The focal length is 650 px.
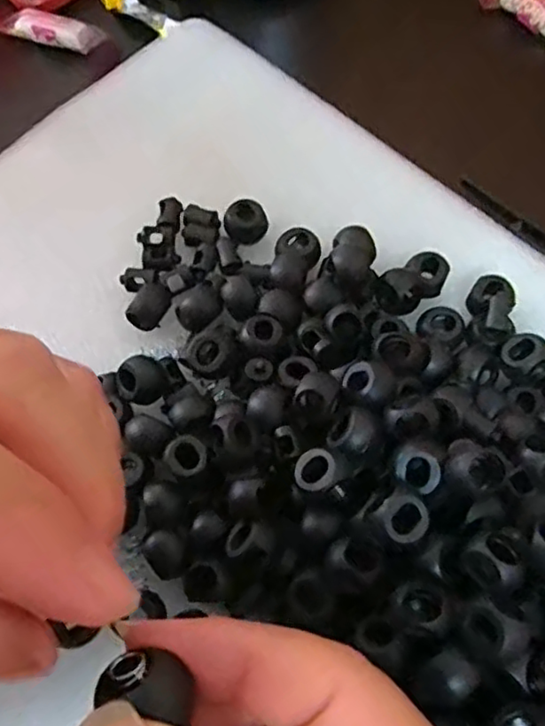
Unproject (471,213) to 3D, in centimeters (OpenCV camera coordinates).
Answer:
(8.3, -6.2, 27.6)

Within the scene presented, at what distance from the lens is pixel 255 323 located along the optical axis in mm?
238

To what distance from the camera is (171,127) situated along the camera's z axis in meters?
0.308

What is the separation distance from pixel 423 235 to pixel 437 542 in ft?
0.436

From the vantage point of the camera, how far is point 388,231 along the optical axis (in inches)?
10.67

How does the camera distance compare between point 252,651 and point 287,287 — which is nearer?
point 252,651

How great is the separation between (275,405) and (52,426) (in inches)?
4.67

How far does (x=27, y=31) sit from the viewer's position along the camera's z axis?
32.9cm

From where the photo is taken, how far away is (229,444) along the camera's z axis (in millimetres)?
206

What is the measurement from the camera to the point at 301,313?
0.245 m

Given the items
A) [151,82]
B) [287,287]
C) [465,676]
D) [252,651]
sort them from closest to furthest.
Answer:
[252,651]
[465,676]
[287,287]
[151,82]

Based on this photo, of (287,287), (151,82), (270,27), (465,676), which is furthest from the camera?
(270,27)

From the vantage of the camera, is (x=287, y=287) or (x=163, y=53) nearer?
(x=287, y=287)

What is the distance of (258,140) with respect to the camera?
30.2cm

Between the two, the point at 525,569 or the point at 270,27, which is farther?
the point at 270,27

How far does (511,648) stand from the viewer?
0.543 ft

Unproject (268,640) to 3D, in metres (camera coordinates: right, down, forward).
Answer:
(-0.001, 0.051, 0.117)

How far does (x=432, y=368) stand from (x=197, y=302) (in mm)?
91

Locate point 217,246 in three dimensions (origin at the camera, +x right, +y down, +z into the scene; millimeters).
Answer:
(-22, -46, 264)

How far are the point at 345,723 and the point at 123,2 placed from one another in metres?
0.346

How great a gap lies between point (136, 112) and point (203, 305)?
11.6cm

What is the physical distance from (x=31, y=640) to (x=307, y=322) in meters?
0.157

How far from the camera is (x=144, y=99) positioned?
310 millimetres
